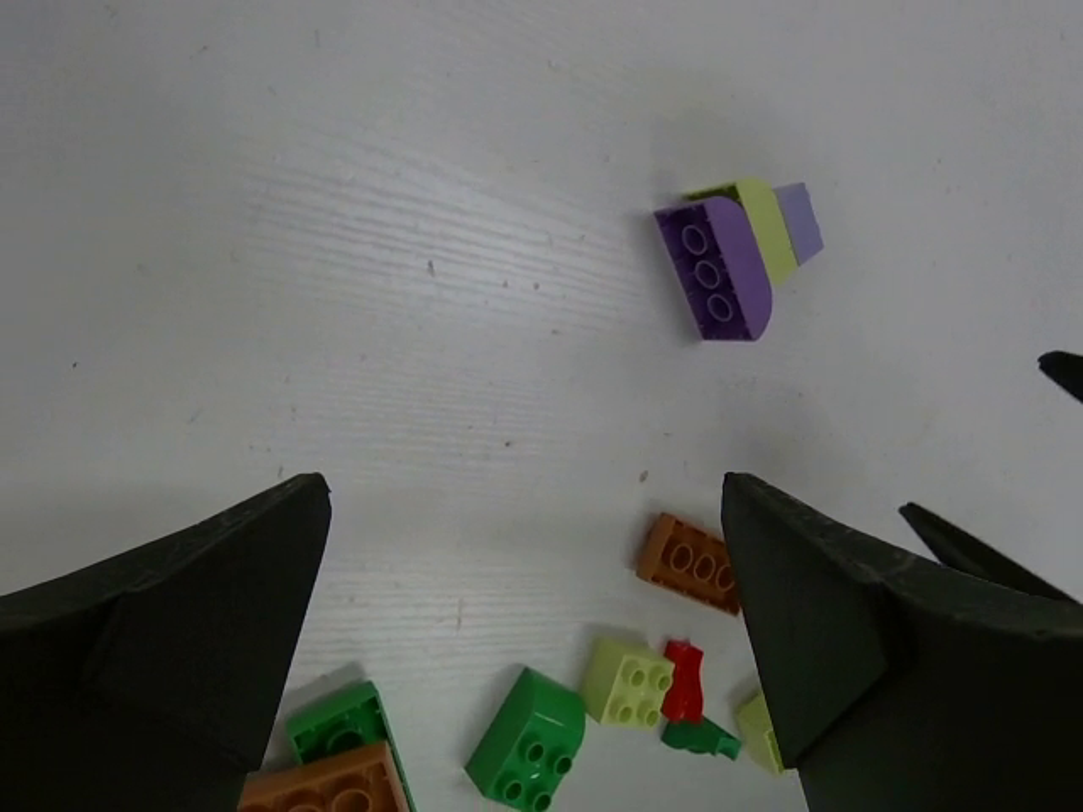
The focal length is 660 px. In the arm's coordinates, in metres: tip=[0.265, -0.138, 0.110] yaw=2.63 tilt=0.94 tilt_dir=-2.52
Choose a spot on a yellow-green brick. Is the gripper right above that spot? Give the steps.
Yellow-green brick: at (626, 682)
Spot straight below the gripper: (389, 445)
Offset right in the image ≈ 0.095 m
Offset up in the image ≈ -0.105 m
Image right, in the arm's axes = (cos(yaw), sin(yaw)) = (cos(2.63), sin(2.63)) = (-0.872, 0.490)
Image up, in the arm's axes = (-sin(yaw), cos(yaw)) = (-0.490, -0.872)
Move = offset right × image right + offset up × image up = 0.095 × (-0.872, 0.490) + (-0.105) × (-0.490, -0.872) = (-0.031, 0.138) m
Target = tip + move = (0.265, -0.138) + (-0.031, 0.138) = (0.234, 0.000) m
Distance to move = √((-0.031)² + 0.138²) = 0.141 m
Lined up (within 0.02 m)? 0.141 ≥ 0.02, so no
